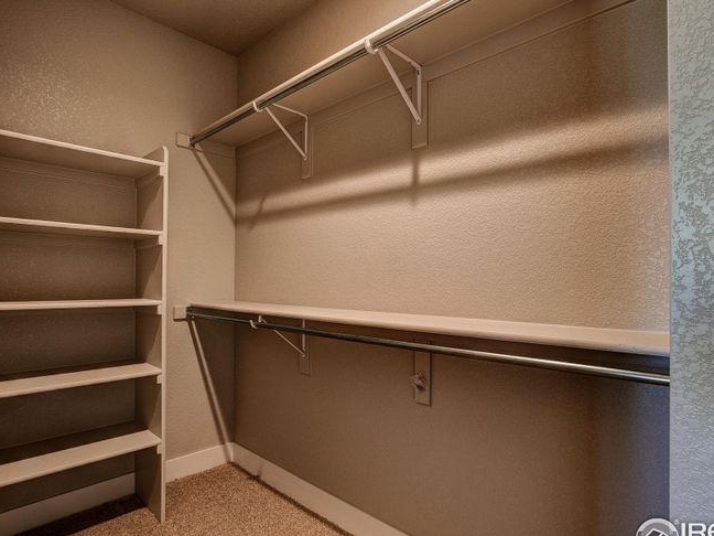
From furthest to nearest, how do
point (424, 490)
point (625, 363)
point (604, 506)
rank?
point (424, 490)
point (604, 506)
point (625, 363)

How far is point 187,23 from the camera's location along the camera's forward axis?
225 cm

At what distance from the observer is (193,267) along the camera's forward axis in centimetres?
234

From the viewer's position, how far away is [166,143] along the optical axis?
2265 mm

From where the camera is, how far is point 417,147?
1.52 meters

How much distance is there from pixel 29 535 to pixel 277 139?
7.35 feet

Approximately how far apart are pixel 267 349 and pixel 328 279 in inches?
26.4

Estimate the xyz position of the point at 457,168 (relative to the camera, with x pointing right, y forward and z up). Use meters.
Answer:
(0.37, 1.41, 0.36)

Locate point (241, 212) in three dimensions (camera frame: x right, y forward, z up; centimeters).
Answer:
(-73, 247, 35)

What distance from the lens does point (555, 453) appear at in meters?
1.15

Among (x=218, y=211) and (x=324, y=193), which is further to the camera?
(x=218, y=211)

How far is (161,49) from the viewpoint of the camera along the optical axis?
2256mm

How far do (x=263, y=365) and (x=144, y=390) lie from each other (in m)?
0.62

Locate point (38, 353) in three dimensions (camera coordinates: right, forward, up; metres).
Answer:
(-1.49, 1.81, -0.40)

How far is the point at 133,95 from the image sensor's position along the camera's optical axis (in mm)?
2154

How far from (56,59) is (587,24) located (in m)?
2.29

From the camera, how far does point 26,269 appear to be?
179cm

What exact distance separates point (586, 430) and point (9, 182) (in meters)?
2.48

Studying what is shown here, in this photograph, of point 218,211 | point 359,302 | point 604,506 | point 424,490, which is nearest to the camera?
point 604,506

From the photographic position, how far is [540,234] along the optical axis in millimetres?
1197

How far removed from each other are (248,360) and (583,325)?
74.5 inches

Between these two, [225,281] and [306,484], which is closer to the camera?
[306,484]

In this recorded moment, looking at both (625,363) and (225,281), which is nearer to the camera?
(625,363)
